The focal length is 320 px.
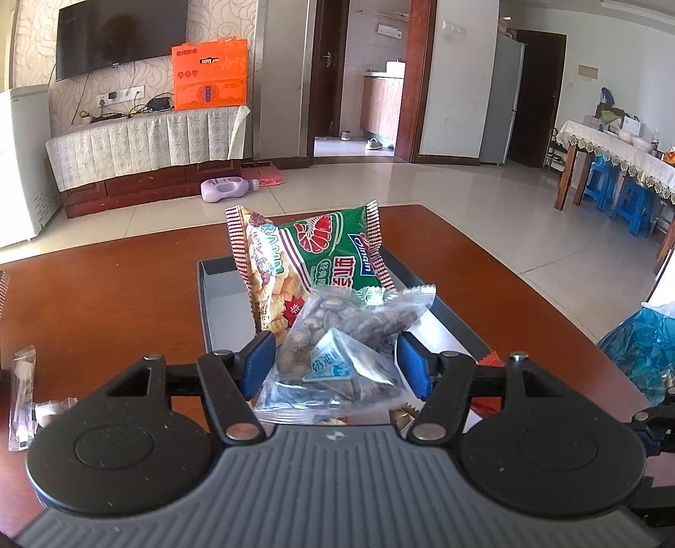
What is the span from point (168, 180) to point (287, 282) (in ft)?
5.638

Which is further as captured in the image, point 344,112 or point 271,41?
point 344,112

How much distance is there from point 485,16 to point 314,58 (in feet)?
6.044

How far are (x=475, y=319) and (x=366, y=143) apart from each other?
131.68 inches

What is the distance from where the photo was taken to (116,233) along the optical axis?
4.147 feet

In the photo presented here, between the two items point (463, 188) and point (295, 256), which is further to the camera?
point (463, 188)

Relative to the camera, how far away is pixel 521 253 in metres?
1.408

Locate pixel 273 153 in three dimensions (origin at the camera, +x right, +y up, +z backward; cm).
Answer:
(-46.3, 76.9, -210.2)

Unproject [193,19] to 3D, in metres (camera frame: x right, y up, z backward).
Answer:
(-0.937, 1.562, -1.397)

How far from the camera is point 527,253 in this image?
4.676 ft

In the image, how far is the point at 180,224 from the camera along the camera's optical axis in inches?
54.10

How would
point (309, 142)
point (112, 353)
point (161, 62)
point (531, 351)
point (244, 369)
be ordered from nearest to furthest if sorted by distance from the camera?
point (244, 369) < point (112, 353) < point (531, 351) < point (161, 62) < point (309, 142)

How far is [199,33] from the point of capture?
1476 millimetres

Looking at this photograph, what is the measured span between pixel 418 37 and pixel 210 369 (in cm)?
287.6

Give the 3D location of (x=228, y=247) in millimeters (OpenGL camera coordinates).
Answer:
(-130, 18, -353)

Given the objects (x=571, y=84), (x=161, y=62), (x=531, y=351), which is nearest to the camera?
(x=531, y=351)

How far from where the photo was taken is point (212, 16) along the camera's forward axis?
4.725 ft

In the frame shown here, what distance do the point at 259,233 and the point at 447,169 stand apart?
108.55 inches

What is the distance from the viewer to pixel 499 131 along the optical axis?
2.904 meters

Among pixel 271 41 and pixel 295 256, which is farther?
pixel 271 41

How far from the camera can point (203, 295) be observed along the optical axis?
223 millimetres

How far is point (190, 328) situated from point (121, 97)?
2110mm

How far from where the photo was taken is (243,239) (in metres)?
0.217
